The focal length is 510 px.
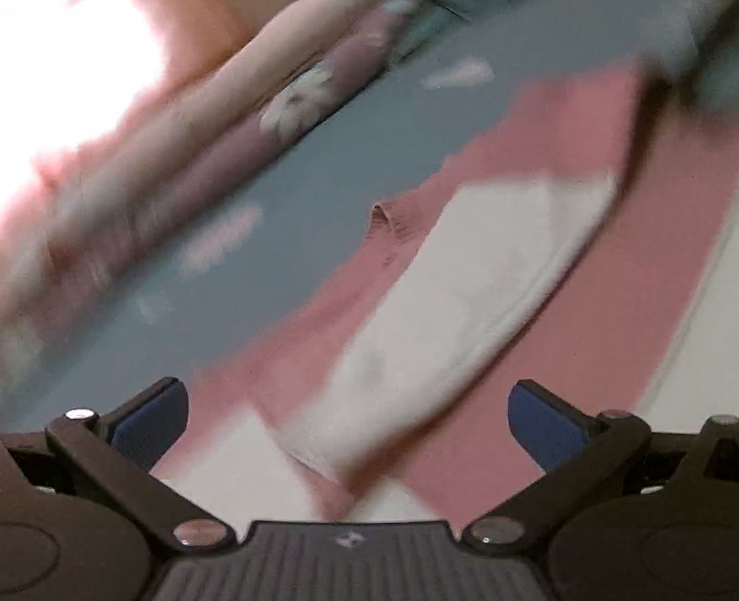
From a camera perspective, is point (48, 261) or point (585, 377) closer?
point (585, 377)

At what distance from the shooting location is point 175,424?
0.411ft

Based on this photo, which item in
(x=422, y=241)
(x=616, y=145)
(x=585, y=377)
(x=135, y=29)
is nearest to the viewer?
(x=585, y=377)

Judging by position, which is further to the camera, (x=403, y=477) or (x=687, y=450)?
(x=403, y=477)

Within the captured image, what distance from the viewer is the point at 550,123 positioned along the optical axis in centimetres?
33.6

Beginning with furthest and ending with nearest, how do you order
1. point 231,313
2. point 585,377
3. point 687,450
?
point 231,313, point 585,377, point 687,450

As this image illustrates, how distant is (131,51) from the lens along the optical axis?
1870 mm

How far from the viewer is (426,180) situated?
0.38 meters

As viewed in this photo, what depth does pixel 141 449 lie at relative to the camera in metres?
0.11

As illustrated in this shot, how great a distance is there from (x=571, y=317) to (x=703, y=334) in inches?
2.56

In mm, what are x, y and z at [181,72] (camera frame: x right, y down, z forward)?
(-849, -1025, 2011)

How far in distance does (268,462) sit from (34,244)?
2.377ft

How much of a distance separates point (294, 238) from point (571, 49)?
0.36 m

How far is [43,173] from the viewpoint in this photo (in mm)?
1815

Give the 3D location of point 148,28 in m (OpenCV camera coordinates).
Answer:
(-0.989, -1.207, 1.874)

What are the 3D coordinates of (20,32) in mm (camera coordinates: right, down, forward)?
(-1517, -1141, 1580)

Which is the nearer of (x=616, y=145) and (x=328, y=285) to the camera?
(x=616, y=145)

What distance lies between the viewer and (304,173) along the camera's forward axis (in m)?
0.66

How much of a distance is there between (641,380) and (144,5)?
2.41 meters

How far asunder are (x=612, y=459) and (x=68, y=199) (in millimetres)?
889

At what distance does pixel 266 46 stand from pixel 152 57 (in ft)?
4.80

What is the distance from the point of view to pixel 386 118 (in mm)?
637

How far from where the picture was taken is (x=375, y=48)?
0.88 m
